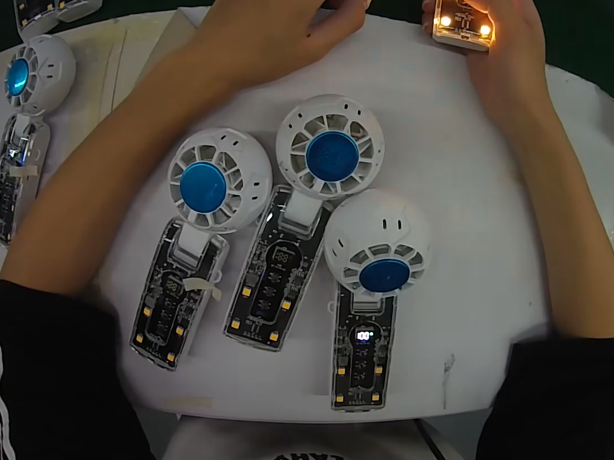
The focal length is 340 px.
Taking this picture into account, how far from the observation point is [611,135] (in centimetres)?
23.2

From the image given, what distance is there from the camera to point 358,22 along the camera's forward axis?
0.18 m

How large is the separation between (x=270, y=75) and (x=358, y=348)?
0.19 metres

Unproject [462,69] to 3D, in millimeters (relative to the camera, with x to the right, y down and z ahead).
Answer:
(114, -125, 221)

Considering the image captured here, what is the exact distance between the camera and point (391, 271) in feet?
0.58

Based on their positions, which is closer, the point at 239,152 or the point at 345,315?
the point at 239,152

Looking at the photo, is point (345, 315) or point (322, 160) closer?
point (322, 160)

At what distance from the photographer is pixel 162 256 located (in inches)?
8.25

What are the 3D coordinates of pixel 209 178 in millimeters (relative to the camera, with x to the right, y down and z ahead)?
(-51, -27, 173)

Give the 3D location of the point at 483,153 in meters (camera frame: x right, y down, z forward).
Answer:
(0.134, -0.061, 0.234)

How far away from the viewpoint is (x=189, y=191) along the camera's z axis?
0.580 feet

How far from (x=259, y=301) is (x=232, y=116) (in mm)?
125

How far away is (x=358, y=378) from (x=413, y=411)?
0.09 meters

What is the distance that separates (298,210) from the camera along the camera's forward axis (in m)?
0.21

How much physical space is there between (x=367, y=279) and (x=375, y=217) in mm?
34

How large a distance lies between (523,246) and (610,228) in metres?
0.13

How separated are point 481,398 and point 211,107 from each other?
333 millimetres

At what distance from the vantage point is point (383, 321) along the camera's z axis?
0.23 m

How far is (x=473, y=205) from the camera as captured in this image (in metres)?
0.24

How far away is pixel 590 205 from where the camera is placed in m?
0.19
